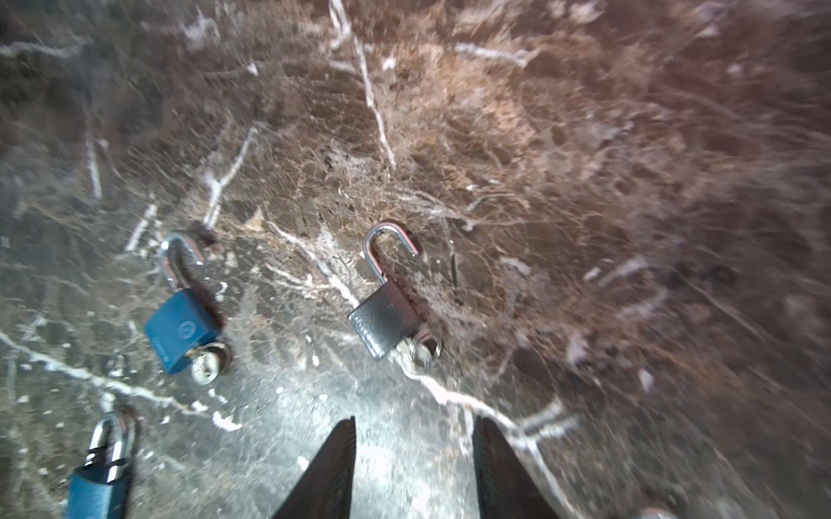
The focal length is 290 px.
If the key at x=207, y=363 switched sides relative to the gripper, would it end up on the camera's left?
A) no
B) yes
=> A) no
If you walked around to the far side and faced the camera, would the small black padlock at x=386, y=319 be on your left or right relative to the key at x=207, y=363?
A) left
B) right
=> A) left
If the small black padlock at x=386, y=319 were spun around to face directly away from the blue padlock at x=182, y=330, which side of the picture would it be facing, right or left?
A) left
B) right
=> B) right
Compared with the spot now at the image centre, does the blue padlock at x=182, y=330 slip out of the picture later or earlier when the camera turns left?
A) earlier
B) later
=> B) later
